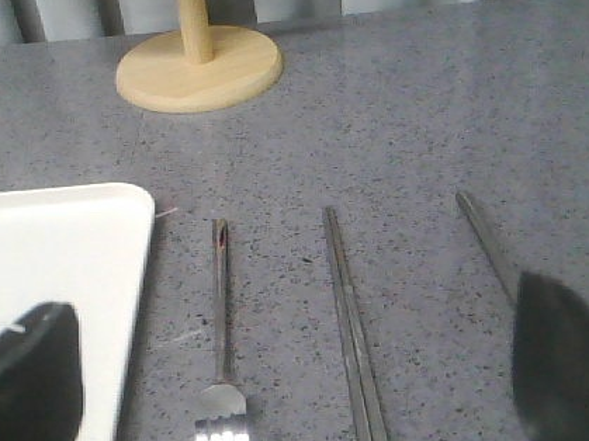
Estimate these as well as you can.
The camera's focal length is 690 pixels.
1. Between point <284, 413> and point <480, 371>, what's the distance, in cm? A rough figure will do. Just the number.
10
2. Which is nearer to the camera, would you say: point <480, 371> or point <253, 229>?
point <480, 371>
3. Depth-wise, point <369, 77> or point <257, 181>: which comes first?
point <257, 181>
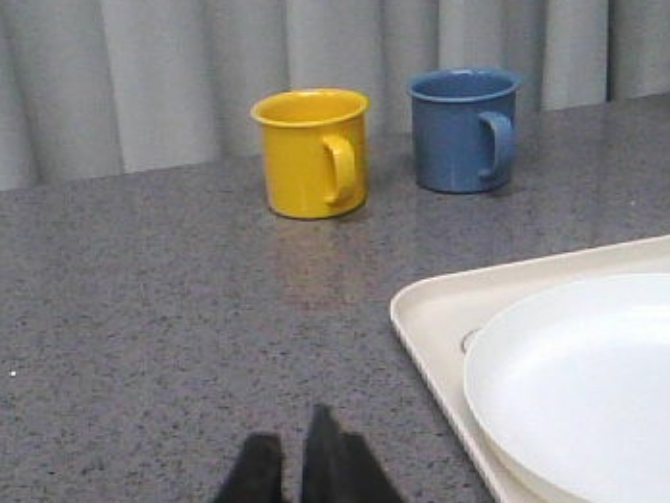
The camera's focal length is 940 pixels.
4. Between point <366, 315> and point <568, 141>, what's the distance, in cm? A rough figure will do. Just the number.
31
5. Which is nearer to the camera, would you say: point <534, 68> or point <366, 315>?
point <366, 315>
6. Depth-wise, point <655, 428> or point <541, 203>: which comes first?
point <655, 428>
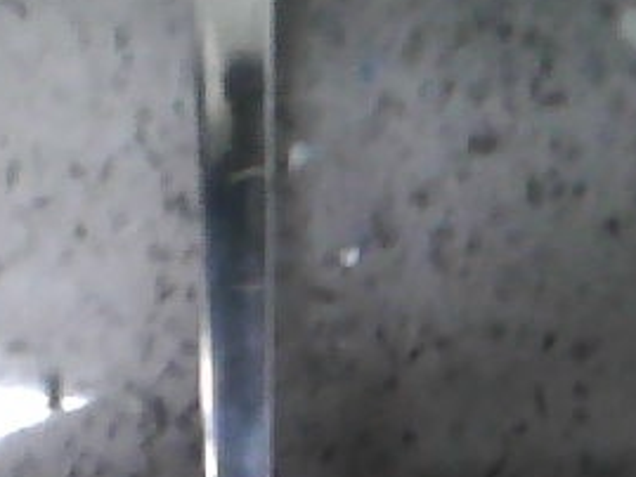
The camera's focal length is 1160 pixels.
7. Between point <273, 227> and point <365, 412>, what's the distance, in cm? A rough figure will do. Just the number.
2
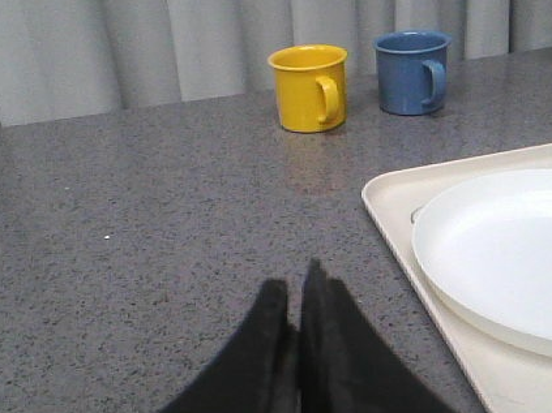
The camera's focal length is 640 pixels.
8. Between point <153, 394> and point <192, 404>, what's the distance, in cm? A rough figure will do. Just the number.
28
